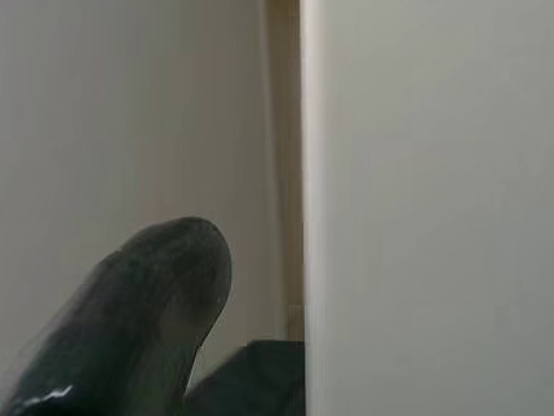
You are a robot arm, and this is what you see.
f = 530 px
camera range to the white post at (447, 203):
6.1 centimetres
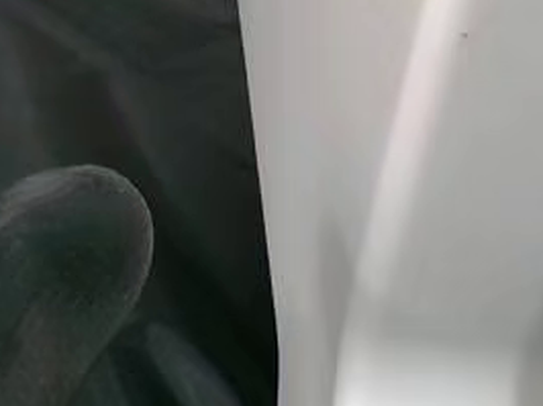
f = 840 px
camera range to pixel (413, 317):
11.1 centimetres
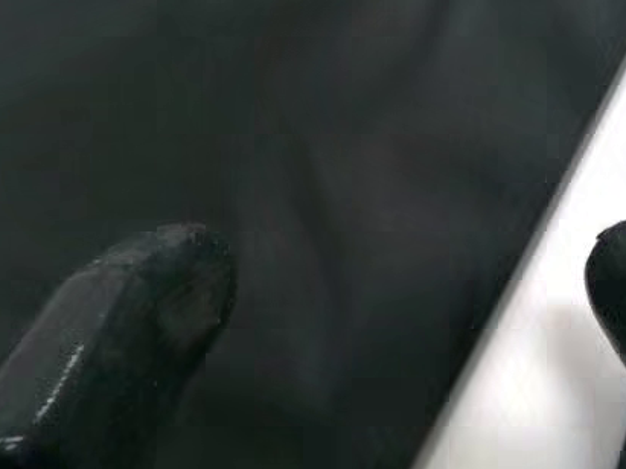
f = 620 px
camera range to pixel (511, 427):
11.7 centimetres
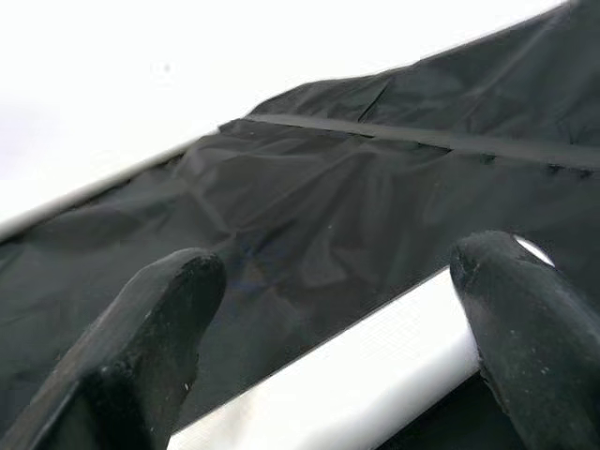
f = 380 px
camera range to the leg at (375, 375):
10.6 centimetres
